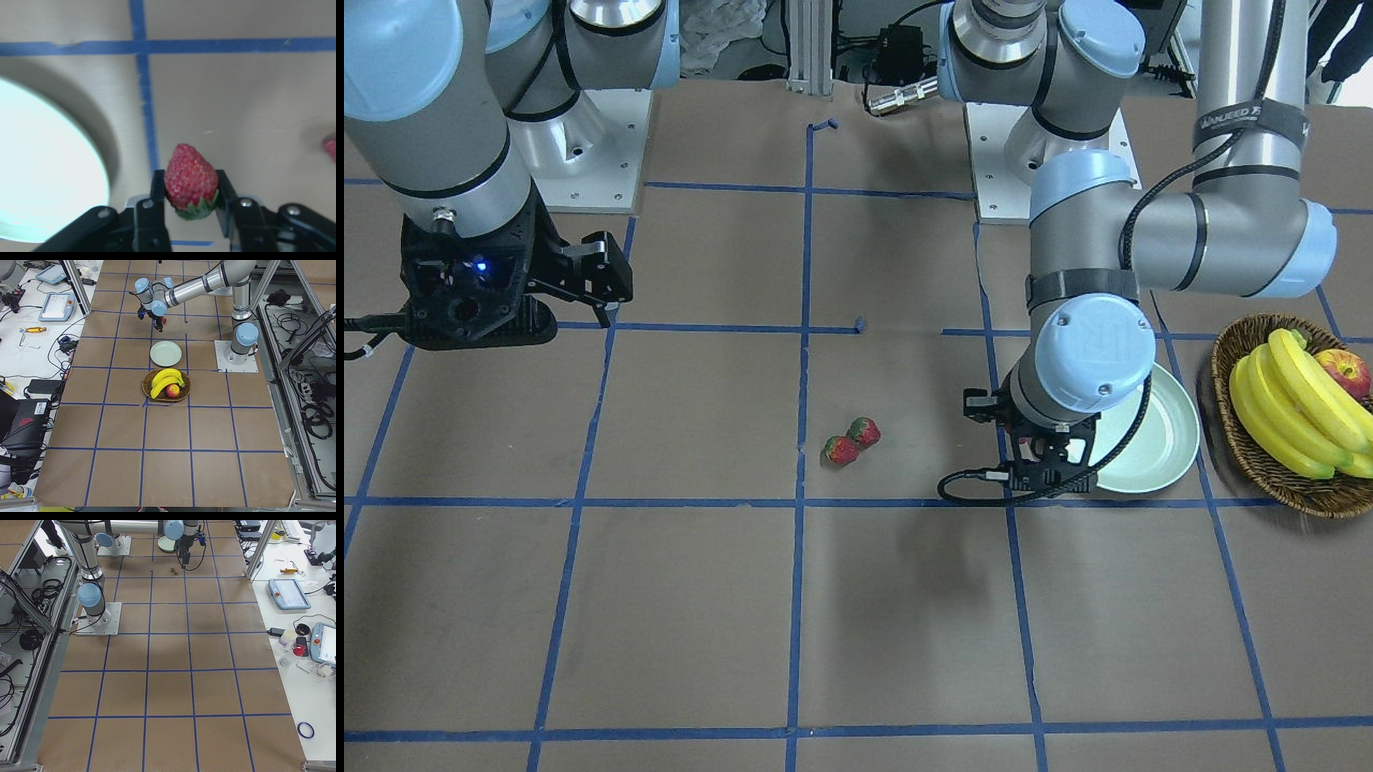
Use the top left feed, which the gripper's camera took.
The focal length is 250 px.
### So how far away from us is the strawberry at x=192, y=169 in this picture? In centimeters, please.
12.6

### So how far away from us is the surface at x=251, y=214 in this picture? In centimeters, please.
10.2

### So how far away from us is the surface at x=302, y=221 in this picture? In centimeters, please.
9.7

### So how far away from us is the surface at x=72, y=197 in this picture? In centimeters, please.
24.5

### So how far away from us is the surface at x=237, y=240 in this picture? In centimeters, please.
8.7

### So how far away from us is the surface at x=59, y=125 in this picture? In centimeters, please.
19.4

